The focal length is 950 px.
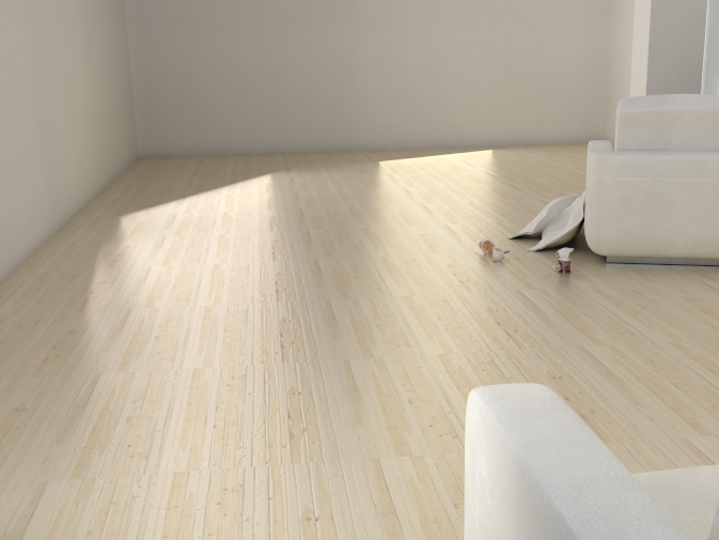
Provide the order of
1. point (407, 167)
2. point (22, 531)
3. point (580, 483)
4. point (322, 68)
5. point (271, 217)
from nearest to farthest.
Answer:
point (580, 483) < point (22, 531) < point (271, 217) < point (407, 167) < point (322, 68)

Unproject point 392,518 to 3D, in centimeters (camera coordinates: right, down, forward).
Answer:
(8, 61, 228)

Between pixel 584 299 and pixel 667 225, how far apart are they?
0.81m

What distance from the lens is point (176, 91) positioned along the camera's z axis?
1066 cm

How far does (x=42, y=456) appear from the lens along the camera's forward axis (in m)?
2.71

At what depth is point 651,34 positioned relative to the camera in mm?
8040

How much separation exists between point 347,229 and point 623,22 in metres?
5.81

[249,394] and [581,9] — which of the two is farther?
[581,9]

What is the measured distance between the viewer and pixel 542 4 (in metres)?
10.9

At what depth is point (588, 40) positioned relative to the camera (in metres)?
11.0

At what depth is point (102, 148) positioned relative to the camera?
27.2ft

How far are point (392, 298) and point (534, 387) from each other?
283 centimetres

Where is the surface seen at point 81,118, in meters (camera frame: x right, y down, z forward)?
(-2.15, -1.17, 7.42)

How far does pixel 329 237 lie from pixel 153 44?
220 inches

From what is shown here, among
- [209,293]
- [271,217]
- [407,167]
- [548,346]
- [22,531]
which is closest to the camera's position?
[22,531]

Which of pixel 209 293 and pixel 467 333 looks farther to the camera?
pixel 209 293

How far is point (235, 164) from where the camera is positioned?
9943mm

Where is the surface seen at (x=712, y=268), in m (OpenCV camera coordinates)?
(1.79, 0.00, 4.79)

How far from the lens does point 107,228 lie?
636cm

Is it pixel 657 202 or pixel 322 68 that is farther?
pixel 322 68

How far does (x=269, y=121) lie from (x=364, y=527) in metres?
8.96

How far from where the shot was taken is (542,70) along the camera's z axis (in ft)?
36.2

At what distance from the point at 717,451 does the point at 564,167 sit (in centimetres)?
667
